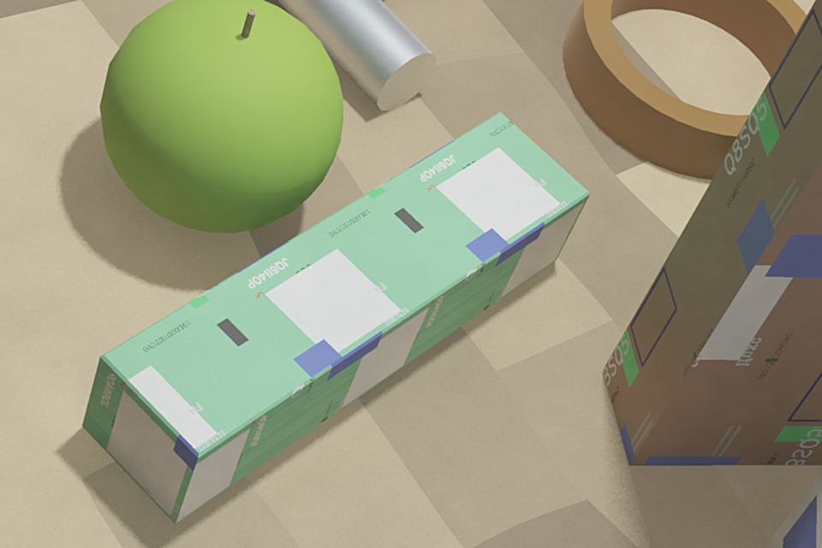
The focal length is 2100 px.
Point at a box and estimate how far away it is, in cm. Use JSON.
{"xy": [329, 315], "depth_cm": 62.7}
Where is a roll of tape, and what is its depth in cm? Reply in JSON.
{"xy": [649, 107], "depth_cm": 74.3}
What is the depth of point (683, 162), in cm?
75.4
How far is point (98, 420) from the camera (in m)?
0.61
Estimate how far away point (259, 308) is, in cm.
62.2
